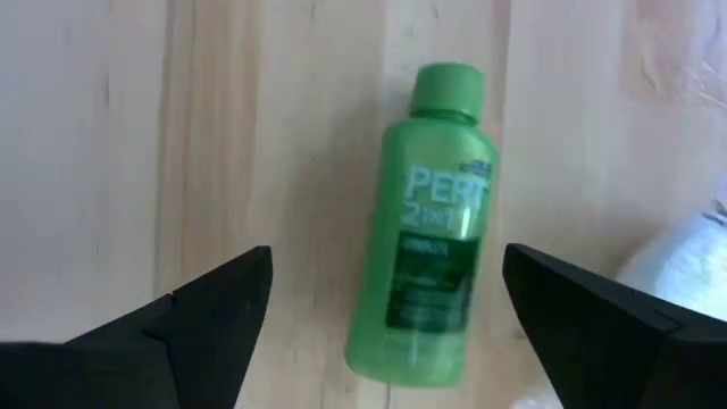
- If the white packet near x=682, y=256 is to end up where the green bottle near x=429, y=223 is now, must it go right or left in the camera view?
- Left
- If you push the white packet near x=682, y=256 sideways from its right side, as seen from the camera, does it move away from the gripper or toward the gripper?
- Toward the gripper
